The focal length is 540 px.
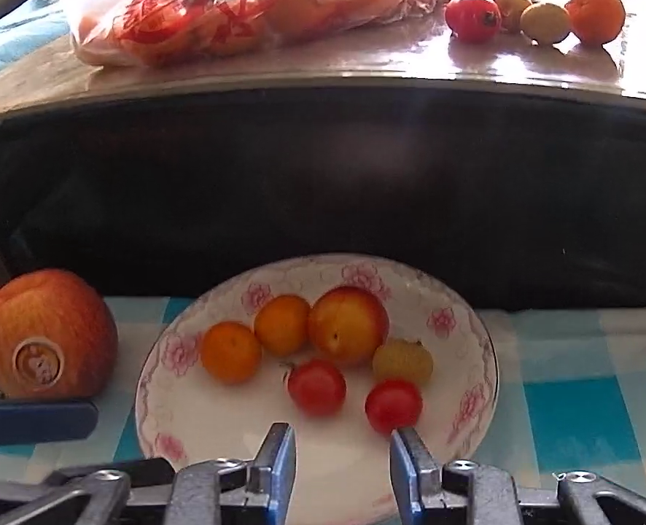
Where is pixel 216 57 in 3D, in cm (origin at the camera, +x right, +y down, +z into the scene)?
(-6.0, -11.7, 29.0)

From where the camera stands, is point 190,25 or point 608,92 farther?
point 190,25

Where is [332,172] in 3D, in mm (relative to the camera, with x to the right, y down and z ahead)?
(5, -49, 292)

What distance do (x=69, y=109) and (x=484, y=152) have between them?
0.236 meters

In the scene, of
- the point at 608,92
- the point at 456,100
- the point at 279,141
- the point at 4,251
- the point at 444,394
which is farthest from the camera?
the point at 4,251

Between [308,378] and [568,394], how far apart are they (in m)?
0.138

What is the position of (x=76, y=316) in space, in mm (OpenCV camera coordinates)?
(-134, 27, 272)

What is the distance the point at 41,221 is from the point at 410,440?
1.170 feet

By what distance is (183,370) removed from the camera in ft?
0.956

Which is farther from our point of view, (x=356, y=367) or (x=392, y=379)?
(x=356, y=367)

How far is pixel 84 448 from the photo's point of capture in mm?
275

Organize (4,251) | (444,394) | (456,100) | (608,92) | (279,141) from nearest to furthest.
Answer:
1. (608,92)
2. (456,100)
3. (444,394)
4. (279,141)
5. (4,251)

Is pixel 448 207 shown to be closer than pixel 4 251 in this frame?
Yes

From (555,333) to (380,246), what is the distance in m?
0.116

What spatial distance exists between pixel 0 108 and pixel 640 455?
0.430m

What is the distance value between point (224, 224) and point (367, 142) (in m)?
0.108

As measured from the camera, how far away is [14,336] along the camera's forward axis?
25.1 cm

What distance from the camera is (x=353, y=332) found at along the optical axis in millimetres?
276

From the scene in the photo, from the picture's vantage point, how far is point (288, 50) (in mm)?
286

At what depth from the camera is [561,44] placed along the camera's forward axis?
0.885 ft

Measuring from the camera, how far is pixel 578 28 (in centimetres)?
25.9

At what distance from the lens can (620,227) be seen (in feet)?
0.878

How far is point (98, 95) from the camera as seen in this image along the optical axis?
28.3 cm
